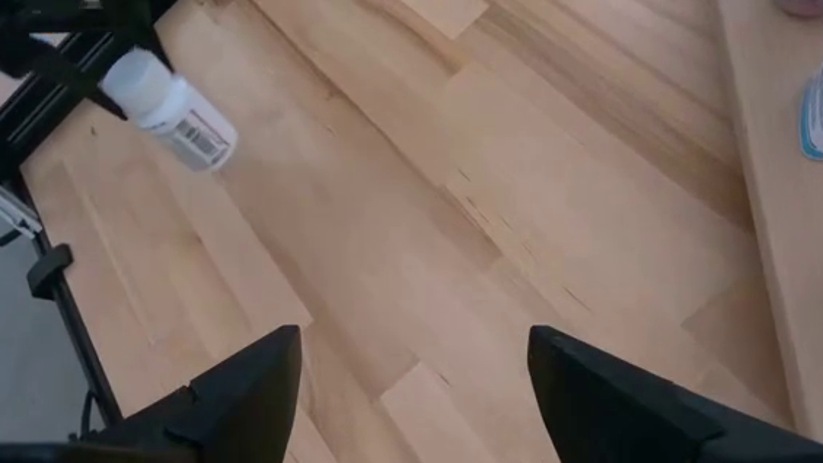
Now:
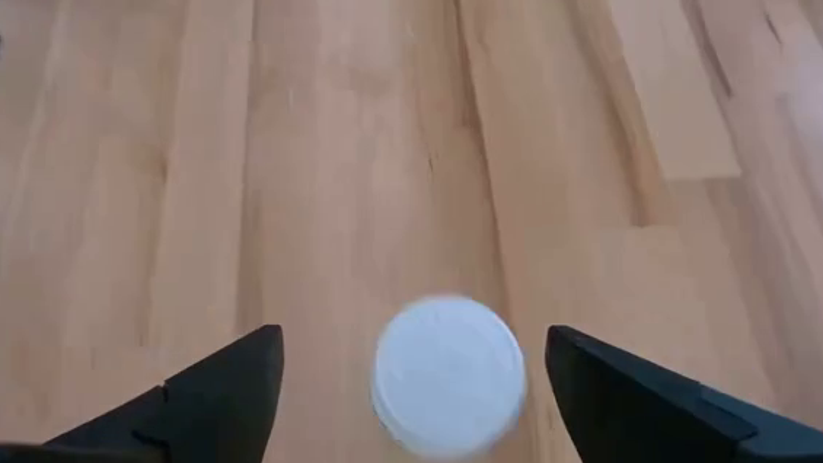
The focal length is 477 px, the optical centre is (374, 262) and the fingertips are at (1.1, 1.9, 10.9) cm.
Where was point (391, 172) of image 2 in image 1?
[312, 149]
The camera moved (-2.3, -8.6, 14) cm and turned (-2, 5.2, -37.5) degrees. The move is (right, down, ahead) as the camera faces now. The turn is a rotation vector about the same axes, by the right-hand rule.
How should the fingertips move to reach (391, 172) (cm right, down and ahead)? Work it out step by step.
In image 1: (312, 149)
Lens distortion: small
With the camera's turn undone = (312, 149) rotated by (2, -5.2, 37.5) degrees = (359, 103)
Parallax in y = 103 − 172 = -69 px
Pixels from centre = 103 − 262 = -159 px
Depth = (focal length × move down − pixels from centre × move ahead) / parallax = (477 × (-8.6) − (-159) × 14) / (-69) = (-4102.2 − (-2226)) / (-69) = -1876.2 / (-69) = 27.2 cm
Right of the camera = (x − centre x) × depth / focal length = (391 − 374) × 27.2 / 477 = 1.0 cm
Down from the camera = (y − centre y) × depth / focal length = (172 − 262) × 27.2 / 477 = -5.1 cm
From the fingertips = (right, down, depth) − fingertips = (1.0, -5.1, 27.2) − (1.1, 1.9, 10.9) = (-0.1, -7.0, 16.3) cm
Would closing now pinch that exact spot? no
